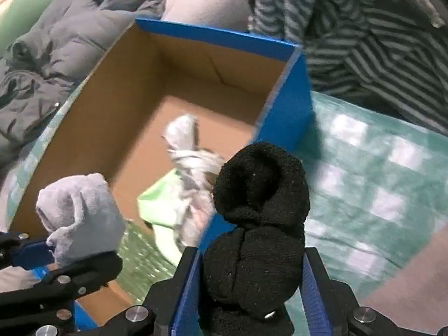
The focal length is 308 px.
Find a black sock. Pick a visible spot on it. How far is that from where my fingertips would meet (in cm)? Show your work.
Where the fingertips would meet: at (252, 264), depth ≈ 12.9 cm
Black sock: at (258, 226), depth ≈ 11.0 cm
Ahead = object depth − fingertip depth = 11.0 − 12.9 = -1.9 cm
Right of the fingertips ≈ 0.2 cm
Down from the fingertips ≈ -1.9 cm
Straight-line distance = √(ahead² + right² + down²) = √((-1.9)² + 0.2² + (-1.9)²) = 2.7 cm
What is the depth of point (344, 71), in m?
0.49
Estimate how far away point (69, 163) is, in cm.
32.9
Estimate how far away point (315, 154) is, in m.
0.32
